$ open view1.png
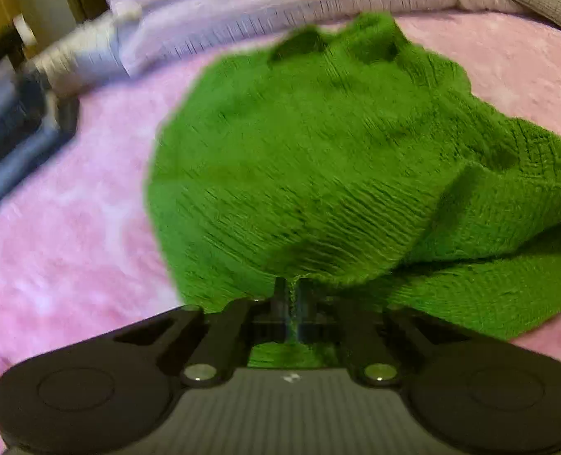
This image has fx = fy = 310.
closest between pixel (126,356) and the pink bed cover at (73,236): Pixel (126,356).
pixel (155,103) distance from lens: 44 centimetres.
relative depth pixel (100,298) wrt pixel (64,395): 18 centimetres.
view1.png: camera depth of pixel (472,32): 46 centimetres.
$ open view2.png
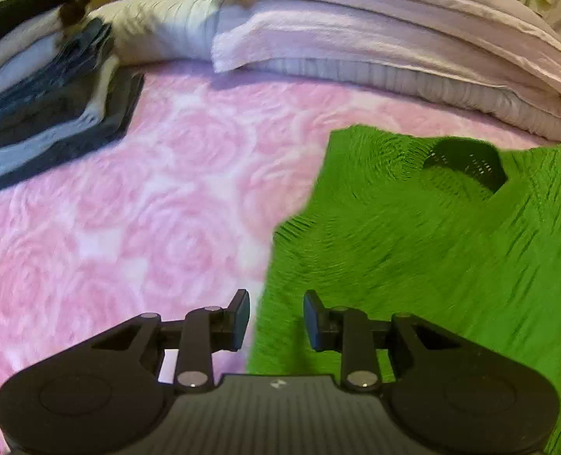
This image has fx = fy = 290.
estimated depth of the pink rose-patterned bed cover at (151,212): 26 centimetres.
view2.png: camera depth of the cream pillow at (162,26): 37 centimetres.
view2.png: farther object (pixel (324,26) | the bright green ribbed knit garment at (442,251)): Pixel (324,26).
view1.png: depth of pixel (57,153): 43 centimetres.
